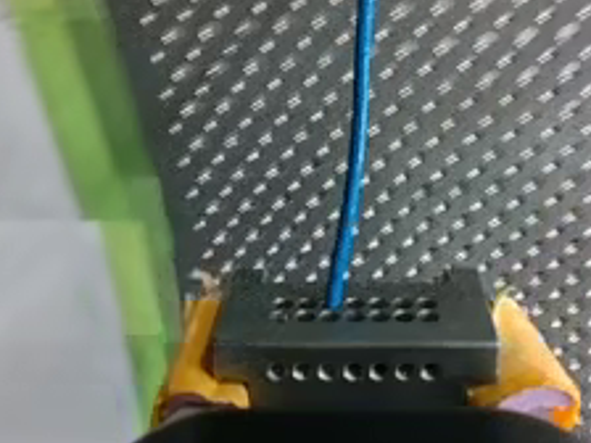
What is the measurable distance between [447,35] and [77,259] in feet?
0.85

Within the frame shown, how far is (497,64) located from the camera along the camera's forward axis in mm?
397

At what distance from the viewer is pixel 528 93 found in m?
0.40

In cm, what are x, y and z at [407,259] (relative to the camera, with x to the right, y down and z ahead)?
(6.5, 2.2, 45.7)

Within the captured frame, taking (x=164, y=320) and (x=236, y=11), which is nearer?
(x=236, y=11)

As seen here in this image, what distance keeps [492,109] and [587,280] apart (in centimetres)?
11.7

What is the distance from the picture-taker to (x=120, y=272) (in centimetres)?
49.3

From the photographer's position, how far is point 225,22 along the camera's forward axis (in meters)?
0.41

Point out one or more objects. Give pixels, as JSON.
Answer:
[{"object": "blue cable", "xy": [360, 104]}]

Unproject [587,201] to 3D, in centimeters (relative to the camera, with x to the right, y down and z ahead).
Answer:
(15.8, -1.1, 42.3)

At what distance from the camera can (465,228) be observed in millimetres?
442

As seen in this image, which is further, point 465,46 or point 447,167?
point 447,167

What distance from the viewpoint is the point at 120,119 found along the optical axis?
0.45m

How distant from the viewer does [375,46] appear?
0.40 m

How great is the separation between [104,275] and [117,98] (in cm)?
11.7

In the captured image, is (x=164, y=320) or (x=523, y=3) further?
(x=164, y=320)

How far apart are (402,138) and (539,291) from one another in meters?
0.12

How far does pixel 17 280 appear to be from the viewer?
51.2cm
